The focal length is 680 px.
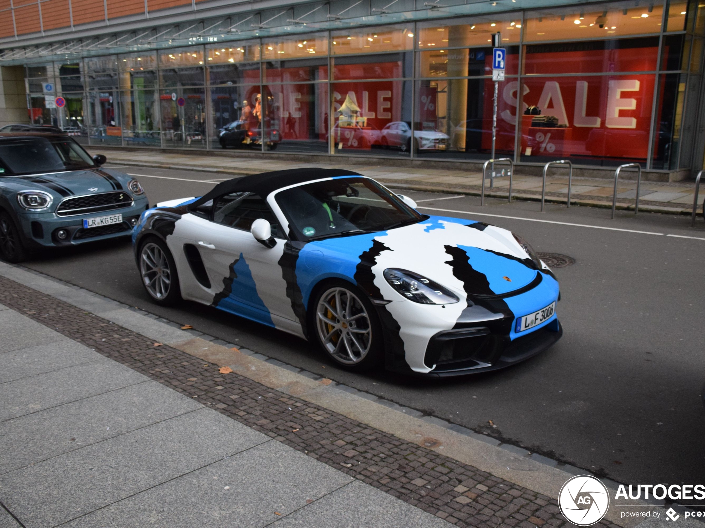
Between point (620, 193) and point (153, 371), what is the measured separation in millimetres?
12735

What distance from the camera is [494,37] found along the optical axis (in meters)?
15.7

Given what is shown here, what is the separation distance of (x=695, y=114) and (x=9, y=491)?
1878 centimetres

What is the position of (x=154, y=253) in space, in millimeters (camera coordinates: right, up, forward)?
(-2027, 105, 6936)

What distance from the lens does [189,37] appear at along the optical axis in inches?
1142

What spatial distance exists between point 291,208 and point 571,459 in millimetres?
3009

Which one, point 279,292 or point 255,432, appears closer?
point 255,432

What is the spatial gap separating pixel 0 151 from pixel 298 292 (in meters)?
6.88

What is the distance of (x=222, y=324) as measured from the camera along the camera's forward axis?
255 inches

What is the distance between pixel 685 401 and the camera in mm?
4572

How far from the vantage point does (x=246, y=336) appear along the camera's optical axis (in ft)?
20.1

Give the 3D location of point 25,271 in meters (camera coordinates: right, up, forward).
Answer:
(-4.29, -0.09, 8.90)

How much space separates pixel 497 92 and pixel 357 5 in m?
6.07

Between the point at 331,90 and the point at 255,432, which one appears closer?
the point at 255,432

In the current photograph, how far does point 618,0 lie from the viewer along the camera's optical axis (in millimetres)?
17687

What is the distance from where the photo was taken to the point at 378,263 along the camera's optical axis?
4.90 meters

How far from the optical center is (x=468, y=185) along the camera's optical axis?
17263mm

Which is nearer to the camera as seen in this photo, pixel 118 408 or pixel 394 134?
pixel 118 408

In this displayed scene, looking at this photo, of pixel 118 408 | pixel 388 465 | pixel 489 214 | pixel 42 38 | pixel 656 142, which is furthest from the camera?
pixel 42 38

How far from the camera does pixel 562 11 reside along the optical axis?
18870 millimetres

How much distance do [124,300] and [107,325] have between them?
1102 millimetres

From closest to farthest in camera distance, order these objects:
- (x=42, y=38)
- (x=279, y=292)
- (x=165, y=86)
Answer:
(x=279, y=292)
(x=165, y=86)
(x=42, y=38)

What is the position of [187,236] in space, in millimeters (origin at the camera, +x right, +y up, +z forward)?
(-1544, 255, 6368)
